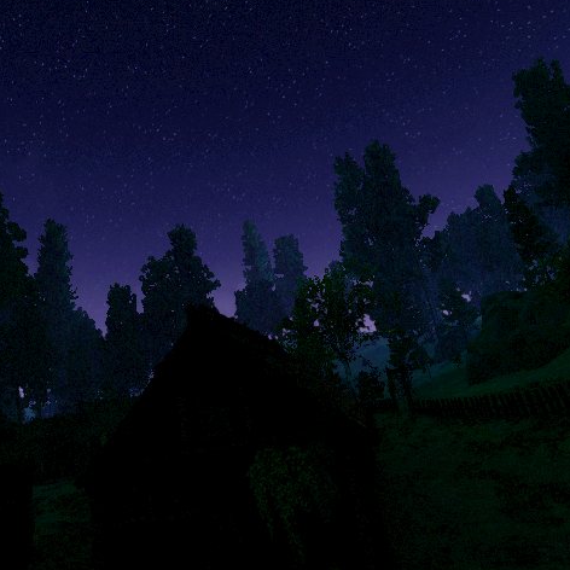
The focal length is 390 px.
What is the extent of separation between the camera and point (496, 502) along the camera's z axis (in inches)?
539

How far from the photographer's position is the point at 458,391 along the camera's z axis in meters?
45.8

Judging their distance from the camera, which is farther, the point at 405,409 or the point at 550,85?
the point at 550,85

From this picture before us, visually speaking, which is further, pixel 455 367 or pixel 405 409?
pixel 455 367

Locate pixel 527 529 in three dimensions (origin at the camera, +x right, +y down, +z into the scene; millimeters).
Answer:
(6846, 6955, 11165)

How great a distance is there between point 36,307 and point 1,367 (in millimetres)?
13573

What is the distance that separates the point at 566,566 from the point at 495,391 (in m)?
27.4

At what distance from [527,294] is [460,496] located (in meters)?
56.1

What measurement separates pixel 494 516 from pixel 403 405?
145ft

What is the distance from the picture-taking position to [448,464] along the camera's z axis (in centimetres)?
1987

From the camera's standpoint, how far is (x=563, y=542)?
1005cm

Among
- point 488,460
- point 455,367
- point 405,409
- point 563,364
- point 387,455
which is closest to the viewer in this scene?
point 488,460

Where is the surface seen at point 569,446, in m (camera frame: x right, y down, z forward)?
(11.14, 6.36, 15.60)

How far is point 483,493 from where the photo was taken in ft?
49.2

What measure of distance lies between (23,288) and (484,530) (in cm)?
8311

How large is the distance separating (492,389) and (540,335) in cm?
1137

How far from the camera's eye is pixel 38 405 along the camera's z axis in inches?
3014

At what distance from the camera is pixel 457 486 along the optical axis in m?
16.5

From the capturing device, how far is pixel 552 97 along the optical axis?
74.3 metres

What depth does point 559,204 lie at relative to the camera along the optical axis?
2921 inches

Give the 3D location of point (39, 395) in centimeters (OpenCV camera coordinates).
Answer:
(-5090, 2296, 7733)

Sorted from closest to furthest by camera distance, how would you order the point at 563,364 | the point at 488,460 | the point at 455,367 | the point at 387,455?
1. the point at 488,460
2. the point at 387,455
3. the point at 563,364
4. the point at 455,367
